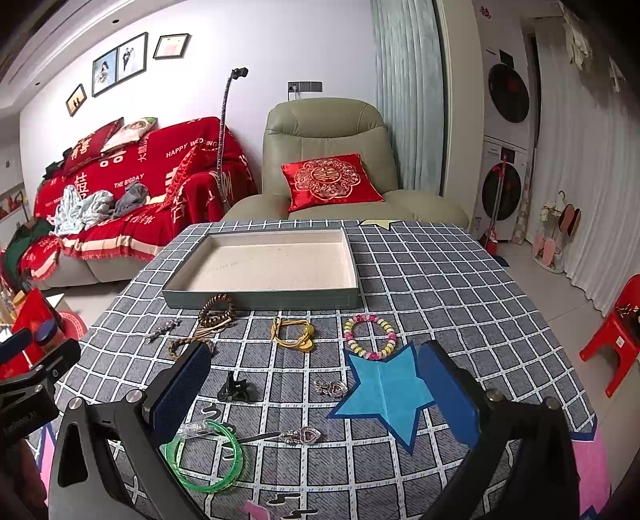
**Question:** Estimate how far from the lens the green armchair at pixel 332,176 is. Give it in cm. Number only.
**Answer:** 107.1

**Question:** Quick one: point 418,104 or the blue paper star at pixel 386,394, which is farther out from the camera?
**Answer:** point 418,104

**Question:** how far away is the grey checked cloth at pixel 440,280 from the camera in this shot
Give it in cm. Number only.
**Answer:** 38.0

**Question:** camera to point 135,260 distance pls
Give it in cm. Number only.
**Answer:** 106.6

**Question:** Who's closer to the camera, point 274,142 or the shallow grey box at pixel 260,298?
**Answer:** shallow grey box at pixel 260,298

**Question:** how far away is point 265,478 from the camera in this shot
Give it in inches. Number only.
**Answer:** 5.9

